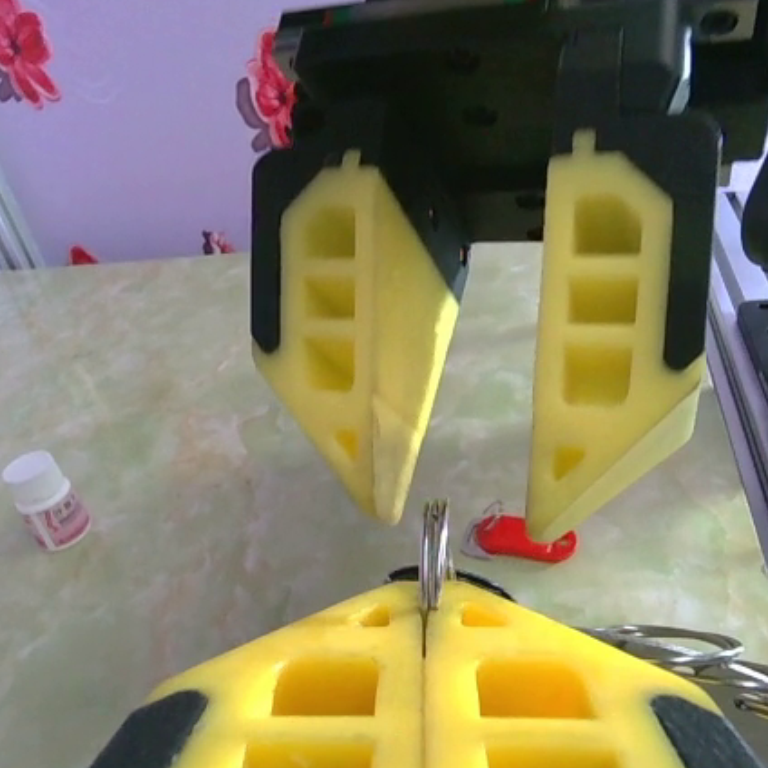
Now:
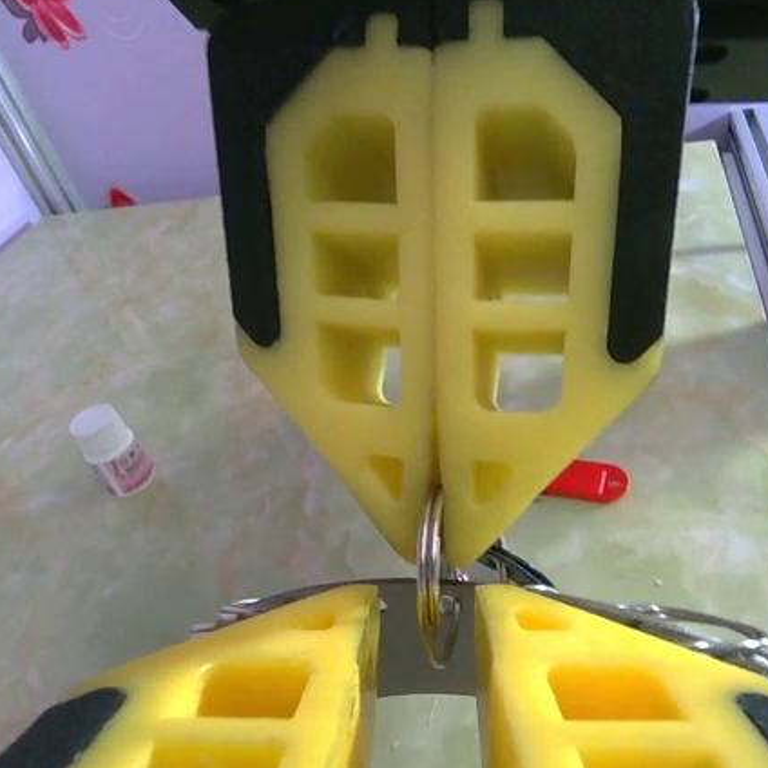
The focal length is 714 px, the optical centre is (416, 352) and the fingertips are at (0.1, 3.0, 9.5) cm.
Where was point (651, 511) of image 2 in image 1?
[599, 571]
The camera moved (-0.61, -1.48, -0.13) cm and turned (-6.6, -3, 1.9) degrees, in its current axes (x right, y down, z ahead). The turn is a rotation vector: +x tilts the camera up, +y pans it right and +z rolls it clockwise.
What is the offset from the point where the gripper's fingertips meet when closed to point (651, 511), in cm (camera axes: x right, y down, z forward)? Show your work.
Match in image 1: (599, 571)
Lens distortion: small
Without the rotation = (599, 571) rotated by (6.6, 3, -1.9) degrees = (640, 480)
Shift in y = 480 - 511 = -31 px
Pixels from centre = 480 - 352 = 128 px
Depth = (focal length × move down - pixels from centre × move ahead) / shift = (714 × (-1.48) - 128 × (-0.13)) / (-31) = (-1056.72 - (-16.64)) / (-31) = -1040.08 / (-31) = 33.6 cm
Right of the camera = (x - centre x) × depth / focal length = (651 - 416) × 33.6 / 714 = 11.1 cm
Down from the camera = (y - centre y) × depth / focal length = (511 - 352) × 33.6 / 714 = 7.5 cm
Offset = (right, down, depth) - fingertips = (11.1, 7.5, 33.6) - (0.1, 3.0, 9.5) = (11.0, 4.5, 24.1) cm
Between the fingers? no
